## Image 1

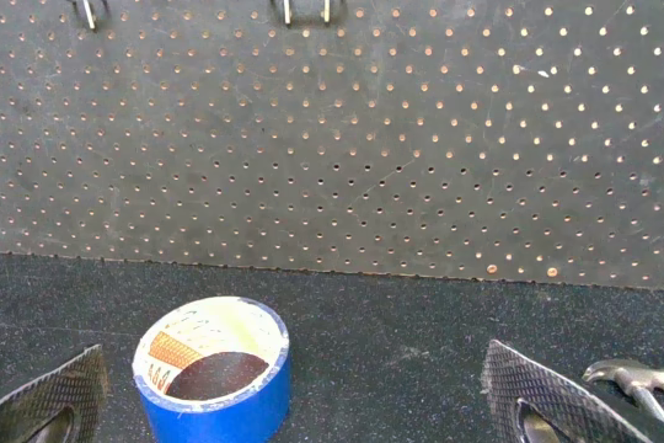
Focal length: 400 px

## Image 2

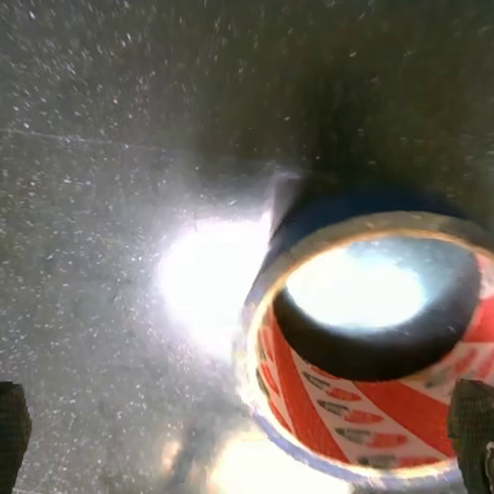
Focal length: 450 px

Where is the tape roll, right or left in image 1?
left
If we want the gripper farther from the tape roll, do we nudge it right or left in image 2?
left
